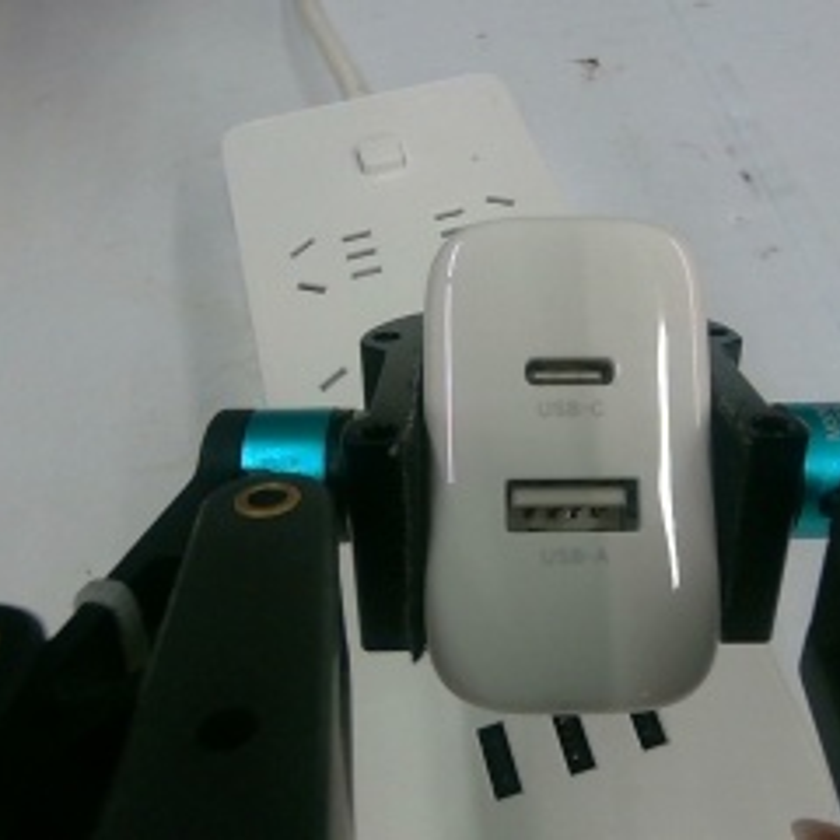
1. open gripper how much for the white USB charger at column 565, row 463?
34 mm
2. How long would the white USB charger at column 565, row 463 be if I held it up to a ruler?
62 mm
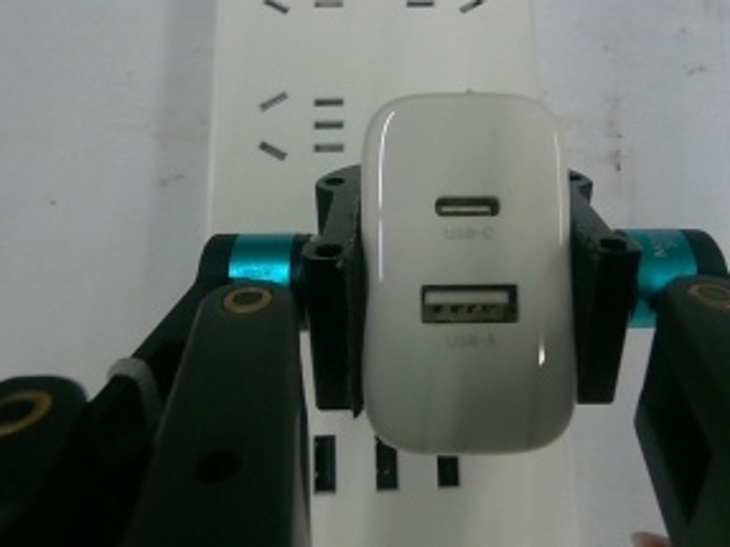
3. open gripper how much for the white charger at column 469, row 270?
33 mm
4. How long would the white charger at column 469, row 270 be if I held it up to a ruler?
60 mm
